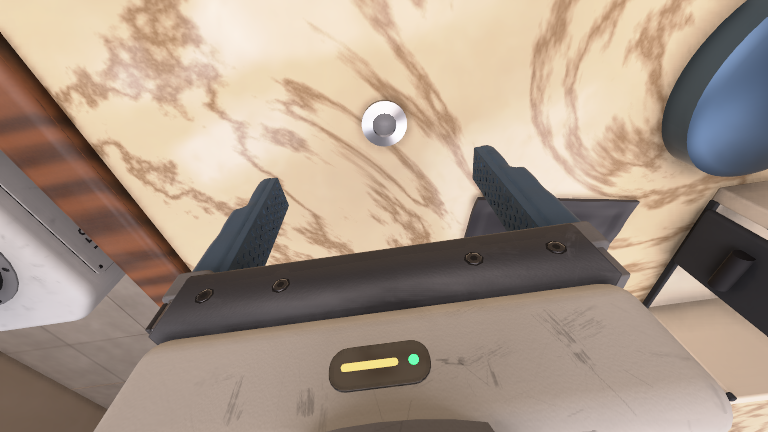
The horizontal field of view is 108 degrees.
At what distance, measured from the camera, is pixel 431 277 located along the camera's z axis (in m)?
0.07

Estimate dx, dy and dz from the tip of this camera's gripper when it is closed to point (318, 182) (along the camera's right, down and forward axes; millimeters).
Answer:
(-59, -10, 106)

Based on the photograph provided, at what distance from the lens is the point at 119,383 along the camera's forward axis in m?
1.94

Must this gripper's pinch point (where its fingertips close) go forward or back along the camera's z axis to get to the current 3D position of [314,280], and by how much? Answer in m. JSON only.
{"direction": "back", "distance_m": 0.089}

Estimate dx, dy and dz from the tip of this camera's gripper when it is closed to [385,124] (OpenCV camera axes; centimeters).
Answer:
(0.5, -5.5, 7.5)

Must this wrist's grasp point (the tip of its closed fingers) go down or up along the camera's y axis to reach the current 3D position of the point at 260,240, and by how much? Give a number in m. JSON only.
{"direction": "down", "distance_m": 0.034}

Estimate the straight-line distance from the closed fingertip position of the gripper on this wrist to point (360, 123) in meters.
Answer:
0.10

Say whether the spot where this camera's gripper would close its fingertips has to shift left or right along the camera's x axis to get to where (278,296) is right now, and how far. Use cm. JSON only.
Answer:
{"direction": "left", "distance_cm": 2.3}

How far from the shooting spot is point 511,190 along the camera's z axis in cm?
11.6

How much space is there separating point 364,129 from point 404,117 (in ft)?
0.11

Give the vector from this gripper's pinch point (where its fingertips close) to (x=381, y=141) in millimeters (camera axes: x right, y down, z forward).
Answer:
(2, -42, 79)

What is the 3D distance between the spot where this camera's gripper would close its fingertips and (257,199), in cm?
6.5

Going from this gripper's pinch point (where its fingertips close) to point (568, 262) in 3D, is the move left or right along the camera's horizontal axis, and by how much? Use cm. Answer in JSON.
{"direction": "right", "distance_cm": 4.8}

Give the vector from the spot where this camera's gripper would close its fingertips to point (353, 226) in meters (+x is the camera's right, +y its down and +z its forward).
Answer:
(-0.029, 0.034, 0.139)

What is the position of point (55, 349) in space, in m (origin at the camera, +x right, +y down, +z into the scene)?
(-1.958, 0.796, 1.668)

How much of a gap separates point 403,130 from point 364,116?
0.04 metres

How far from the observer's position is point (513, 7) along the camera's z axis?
19.6 centimetres

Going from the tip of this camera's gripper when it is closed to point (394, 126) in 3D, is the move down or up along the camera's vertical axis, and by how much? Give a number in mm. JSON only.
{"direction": "up", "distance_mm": 54}

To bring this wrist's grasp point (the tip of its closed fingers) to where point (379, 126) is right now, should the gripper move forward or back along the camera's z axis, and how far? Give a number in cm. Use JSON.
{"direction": "forward", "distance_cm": 7.6}

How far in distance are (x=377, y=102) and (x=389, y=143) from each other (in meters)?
0.04
